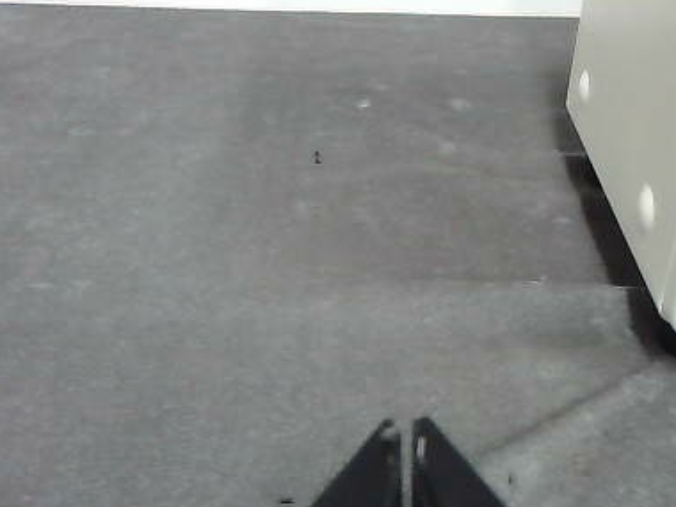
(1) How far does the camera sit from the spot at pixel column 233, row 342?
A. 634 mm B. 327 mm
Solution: B
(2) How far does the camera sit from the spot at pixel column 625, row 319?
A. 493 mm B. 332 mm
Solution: B
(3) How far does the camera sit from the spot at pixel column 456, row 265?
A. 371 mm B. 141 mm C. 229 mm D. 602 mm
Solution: A
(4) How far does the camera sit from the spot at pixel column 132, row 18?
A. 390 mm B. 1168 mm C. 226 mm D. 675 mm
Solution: D
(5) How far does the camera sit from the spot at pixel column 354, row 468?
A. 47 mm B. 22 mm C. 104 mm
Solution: C
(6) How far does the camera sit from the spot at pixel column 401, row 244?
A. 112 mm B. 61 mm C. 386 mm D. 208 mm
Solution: C
